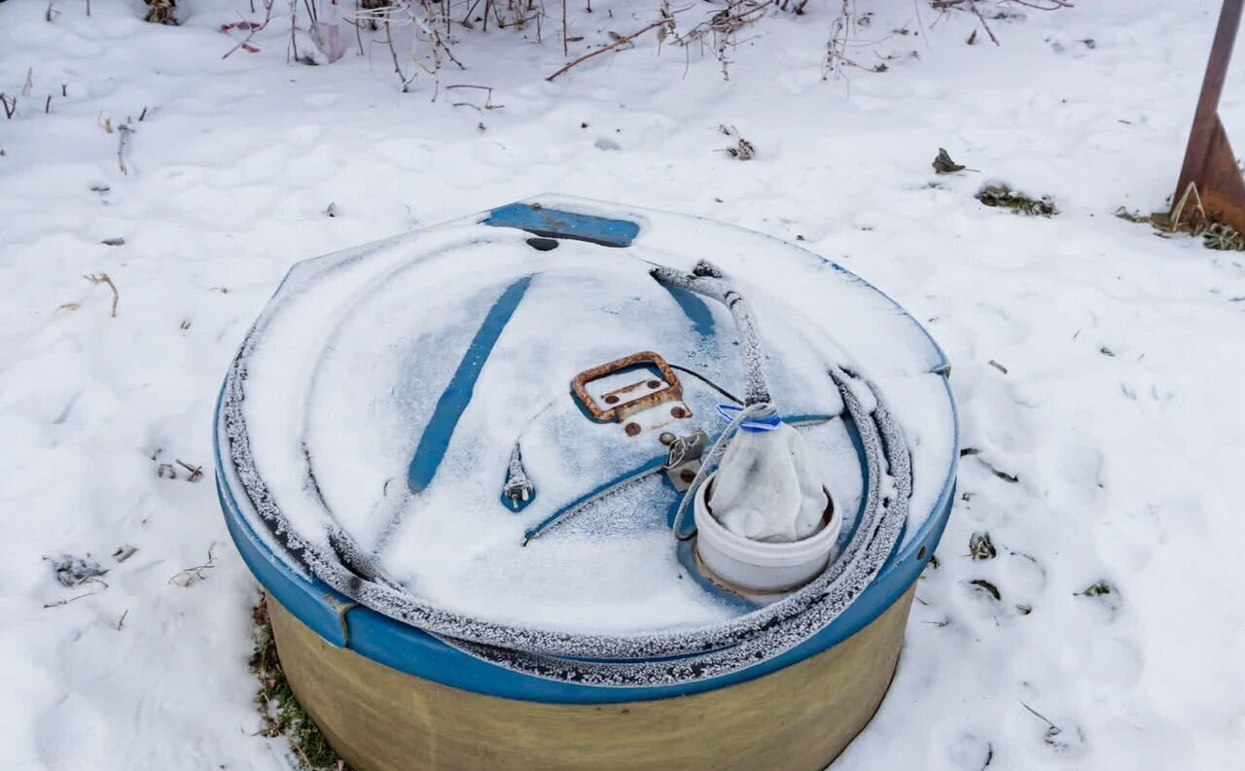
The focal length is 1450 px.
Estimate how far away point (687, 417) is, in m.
1.93
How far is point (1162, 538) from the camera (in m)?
2.35
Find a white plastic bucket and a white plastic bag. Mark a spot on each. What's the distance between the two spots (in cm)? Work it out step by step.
White plastic bucket: pixel (763, 553), depth ~ 166.8 cm
White plastic bag: pixel (768, 486), depth ~ 166.8 cm
Difference in the image plane ~ 7.8 cm
Depth difference = 166.8 - 166.8 = 0.0 cm
Total distance = sqrt(difference in the image plane**2 + depth difference**2) = sqrt(7.8**2 + 0.0**2) = 7.8 cm
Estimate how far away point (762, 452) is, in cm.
166.9
